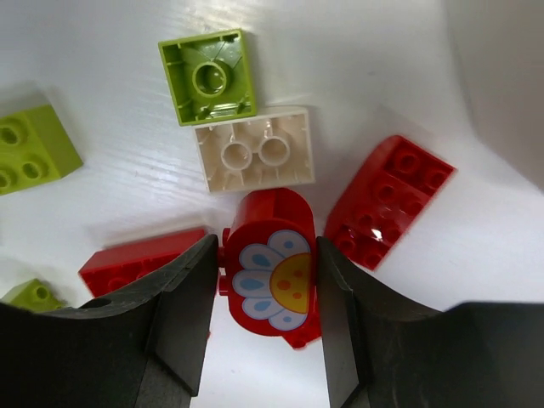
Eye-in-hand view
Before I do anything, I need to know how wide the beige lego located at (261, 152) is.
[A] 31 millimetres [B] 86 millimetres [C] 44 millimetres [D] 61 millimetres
A
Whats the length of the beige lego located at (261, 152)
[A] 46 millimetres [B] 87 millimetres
A
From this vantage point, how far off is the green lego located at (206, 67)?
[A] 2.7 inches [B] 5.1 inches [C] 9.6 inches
B
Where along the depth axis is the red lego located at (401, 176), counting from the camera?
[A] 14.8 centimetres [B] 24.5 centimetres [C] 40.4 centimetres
A
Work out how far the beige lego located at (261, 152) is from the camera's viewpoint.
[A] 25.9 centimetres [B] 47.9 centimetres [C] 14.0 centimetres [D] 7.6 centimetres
C
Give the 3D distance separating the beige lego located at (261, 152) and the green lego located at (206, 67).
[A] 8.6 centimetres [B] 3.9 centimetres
B
